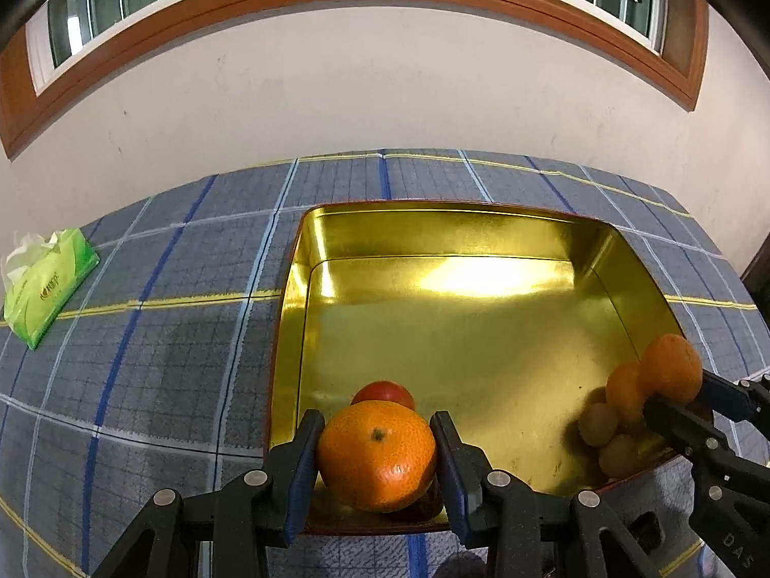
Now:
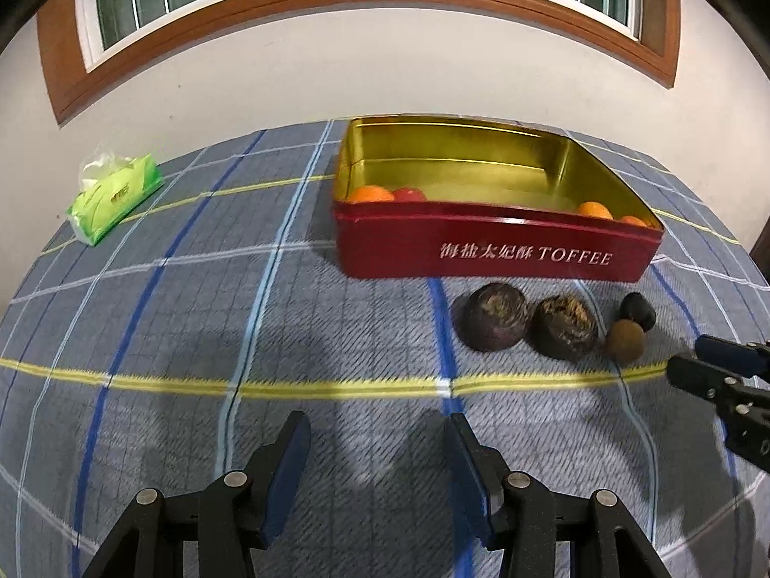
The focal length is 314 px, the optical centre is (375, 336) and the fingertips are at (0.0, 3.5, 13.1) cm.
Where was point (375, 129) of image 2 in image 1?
[342, 219]
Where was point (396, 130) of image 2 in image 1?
[371, 219]
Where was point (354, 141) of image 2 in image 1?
[314, 237]
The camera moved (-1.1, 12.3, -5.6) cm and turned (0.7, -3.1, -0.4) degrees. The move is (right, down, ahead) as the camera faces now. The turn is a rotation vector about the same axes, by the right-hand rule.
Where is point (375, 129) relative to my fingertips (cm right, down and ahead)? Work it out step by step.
Match in image 1: (342, 219)
Lens distortion: too large to triangulate
Depth by eye ~ 25.3 cm
Right of the camera ~ 0.0 cm
Down from the camera ~ -19.8 cm
From the fingertips = (right, down, depth) - fingertips = (0.0, -19.8, 25.3) - (0.0, 3.5, 13.1) = (0.0, -23.3, 12.2) cm
Between the fingers? no
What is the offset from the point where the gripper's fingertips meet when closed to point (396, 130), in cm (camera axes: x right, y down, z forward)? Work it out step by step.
Match in image 1: (371, 219)
Lens distortion: too large to triangulate
Depth by eye ~ 25.4 cm
Right of the camera ~ 2.0 cm
Down from the camera ~ -19.8 cm
From the fingertips = (right, down, depth) - fingertips = (2.0, -19.8, 25.4) - (0.0, 3.5, 13.1) = (2.0, -23.3, 12.3) cm
Between the fingers? no
